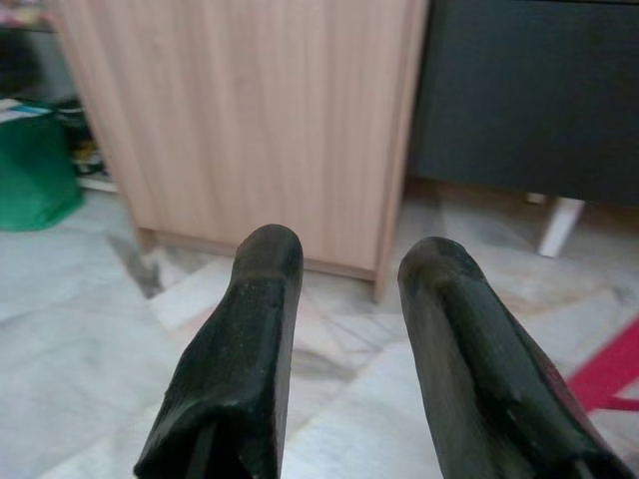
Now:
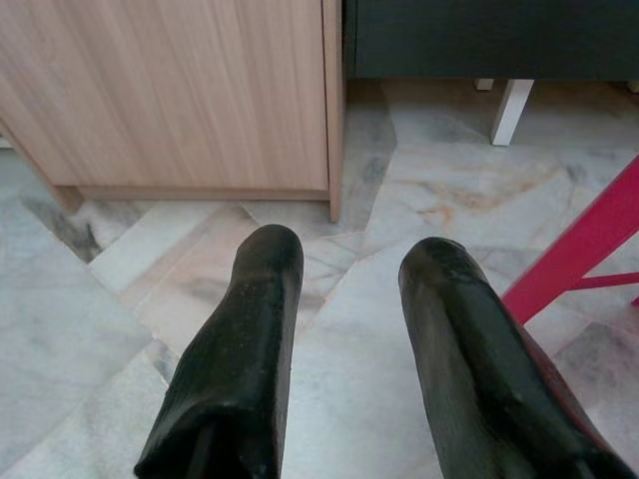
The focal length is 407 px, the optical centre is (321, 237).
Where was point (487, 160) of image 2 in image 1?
[532, 268]
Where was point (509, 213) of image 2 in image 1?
[550, 322]
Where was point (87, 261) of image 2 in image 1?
[148, 298]
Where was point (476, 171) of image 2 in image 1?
[521, 276]
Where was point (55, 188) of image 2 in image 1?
[137, 229]
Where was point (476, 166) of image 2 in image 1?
[521, 272]
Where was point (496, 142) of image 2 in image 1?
[543, 252]
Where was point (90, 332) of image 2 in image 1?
[137, 362]
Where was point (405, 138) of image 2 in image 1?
[454, 235]
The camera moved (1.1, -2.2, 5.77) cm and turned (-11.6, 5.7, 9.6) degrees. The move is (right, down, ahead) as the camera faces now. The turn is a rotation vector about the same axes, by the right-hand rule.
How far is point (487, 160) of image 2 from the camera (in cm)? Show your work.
Match in image 1: (532, 268)
Lens distortion: small
Corrected for the turn = (532, 268) rotated by (11.6, -5.7, -9.6) degrees = (481, 155)
Shift in x = 481 − 487 = -6 px, too small to triangulate
Estimated depth ≈ 90.7 cm
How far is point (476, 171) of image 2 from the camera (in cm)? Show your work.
Match in image 1: (521, 276)
Lens distortion: small
Corrected for the turn = (521, 276) rotated by (11.6, -5.7, -9.6) degrees = (471, 164)
Shift in y = 164 − 171 = -7 px, too small to triangulate
Estimated depth ≈ 88.6 cm
